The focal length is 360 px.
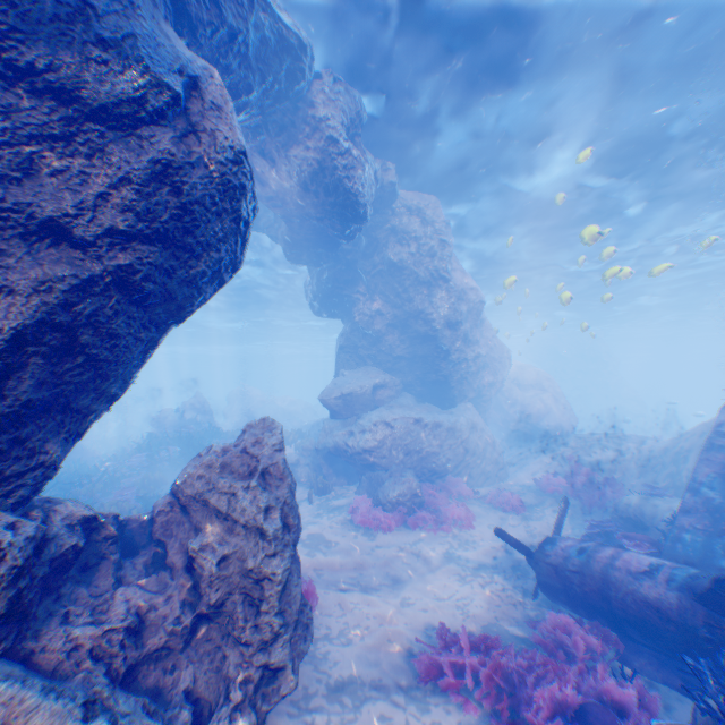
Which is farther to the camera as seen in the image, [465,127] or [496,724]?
[465,127]

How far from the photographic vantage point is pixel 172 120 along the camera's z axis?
4523 mm

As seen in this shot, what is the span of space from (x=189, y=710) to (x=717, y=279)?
38.5 metres

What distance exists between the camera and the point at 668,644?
19.4 feet

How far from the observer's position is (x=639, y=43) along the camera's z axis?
9117 millimetres

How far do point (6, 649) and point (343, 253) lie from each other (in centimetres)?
1447

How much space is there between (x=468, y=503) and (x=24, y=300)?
14114mm

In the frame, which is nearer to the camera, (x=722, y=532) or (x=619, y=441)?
(x=722, y=532)

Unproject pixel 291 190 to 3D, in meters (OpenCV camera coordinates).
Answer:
(-2.11, -5.13, 10.83)

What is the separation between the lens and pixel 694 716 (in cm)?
452

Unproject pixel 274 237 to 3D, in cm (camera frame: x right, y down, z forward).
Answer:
(-370, -527, 1527)

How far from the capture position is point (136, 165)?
4258 millimetres

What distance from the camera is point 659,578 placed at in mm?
6164

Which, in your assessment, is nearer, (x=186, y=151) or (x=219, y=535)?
(x=186, y=151)

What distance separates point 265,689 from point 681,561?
8138 millimetres

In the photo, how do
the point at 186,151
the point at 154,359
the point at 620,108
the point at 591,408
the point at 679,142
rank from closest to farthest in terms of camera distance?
the point at 186,151 → the point at 620,108 → the point at 679,142 → the point at 591,408 → the point at 154,359

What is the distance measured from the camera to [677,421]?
186 ft

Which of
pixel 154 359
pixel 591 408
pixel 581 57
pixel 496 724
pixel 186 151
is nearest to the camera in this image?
pixel 186 151

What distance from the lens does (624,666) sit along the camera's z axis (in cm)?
638

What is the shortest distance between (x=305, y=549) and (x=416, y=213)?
12845 mm

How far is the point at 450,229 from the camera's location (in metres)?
18.0

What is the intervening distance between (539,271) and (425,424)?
17240 mm

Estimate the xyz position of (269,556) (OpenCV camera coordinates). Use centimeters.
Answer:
(-131, 272, 507)
